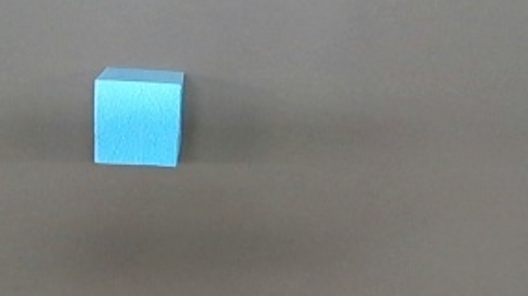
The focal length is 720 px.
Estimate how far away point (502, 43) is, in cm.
55.6
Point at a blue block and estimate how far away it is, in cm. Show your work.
Position in the image: (138, 100)
Endpoints: (95, 115), (181, 118)
Apparent size = √((181 − 95)² + (118 − 115)²) = 86 px
True size ≈ 6.0 cm
Depth = focal length × true size ÷ apparent size = 720 × 6.0 ÷ 86 = 50.2 cm
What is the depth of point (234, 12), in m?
0.54
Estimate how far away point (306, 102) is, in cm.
56.6
